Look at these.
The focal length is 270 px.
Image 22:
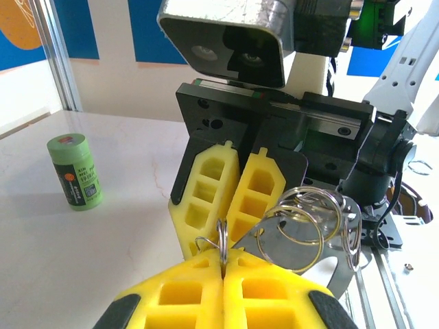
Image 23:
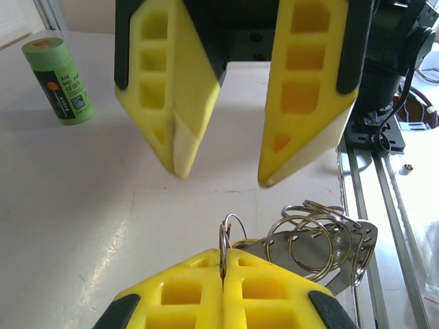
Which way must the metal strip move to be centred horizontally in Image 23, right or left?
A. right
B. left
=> B.
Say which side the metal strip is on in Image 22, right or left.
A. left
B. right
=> A.
